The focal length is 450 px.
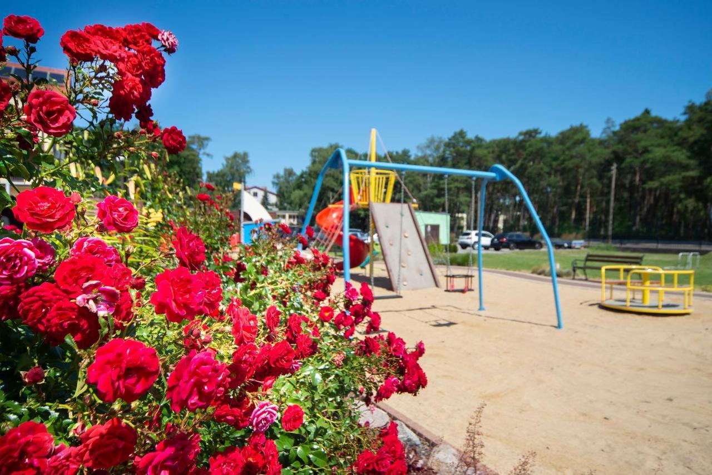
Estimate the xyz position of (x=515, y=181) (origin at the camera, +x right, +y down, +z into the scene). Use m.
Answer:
(2.94, -1.02, 8.20)

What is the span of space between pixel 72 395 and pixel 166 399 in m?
0.30

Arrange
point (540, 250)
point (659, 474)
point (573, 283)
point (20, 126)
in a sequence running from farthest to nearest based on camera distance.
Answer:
point (540, 250)
point (573, 283)
point (659, 474)
point (20, 126)

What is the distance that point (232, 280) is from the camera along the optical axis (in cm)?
290

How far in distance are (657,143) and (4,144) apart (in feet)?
189

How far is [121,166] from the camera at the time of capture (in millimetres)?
3576

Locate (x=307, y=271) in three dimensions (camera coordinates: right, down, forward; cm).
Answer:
(-34, 24, 317)

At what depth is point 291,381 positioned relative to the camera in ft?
6.39

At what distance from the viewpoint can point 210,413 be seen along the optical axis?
113cm

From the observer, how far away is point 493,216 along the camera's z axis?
53750 millimetres

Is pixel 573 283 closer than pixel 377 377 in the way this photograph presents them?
No

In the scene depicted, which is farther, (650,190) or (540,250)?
(650,190)

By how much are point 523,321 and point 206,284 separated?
7.95m

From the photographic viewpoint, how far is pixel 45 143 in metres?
1.59

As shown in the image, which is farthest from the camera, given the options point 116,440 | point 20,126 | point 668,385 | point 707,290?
point 707,290

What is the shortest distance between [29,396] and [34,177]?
2.26 feet

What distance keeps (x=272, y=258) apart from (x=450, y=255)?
1992cm

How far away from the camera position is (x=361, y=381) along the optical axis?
2160mm

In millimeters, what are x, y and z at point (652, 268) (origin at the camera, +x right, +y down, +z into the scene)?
(6388, 660, 9617)

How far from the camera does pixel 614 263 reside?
1938cm

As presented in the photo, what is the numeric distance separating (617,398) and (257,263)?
374 centimetres

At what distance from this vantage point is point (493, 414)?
12.7 feet

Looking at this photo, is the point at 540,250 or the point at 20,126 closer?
the point at 20,126
